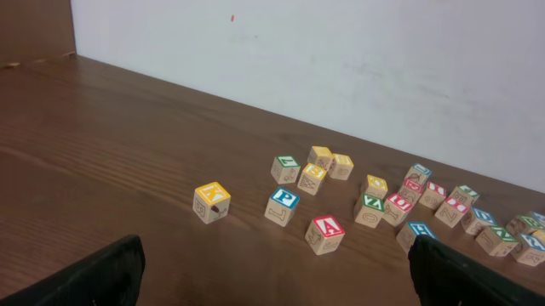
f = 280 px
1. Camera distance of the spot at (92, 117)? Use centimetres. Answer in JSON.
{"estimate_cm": 42.8}
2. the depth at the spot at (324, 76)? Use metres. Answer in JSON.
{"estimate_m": 0.563}
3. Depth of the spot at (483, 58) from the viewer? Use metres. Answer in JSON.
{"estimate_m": 0.502}
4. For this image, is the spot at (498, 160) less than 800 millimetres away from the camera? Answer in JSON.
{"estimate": true}
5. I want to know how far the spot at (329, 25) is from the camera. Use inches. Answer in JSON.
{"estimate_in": 20.3}
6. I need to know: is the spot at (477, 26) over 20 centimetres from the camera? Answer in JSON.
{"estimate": true}
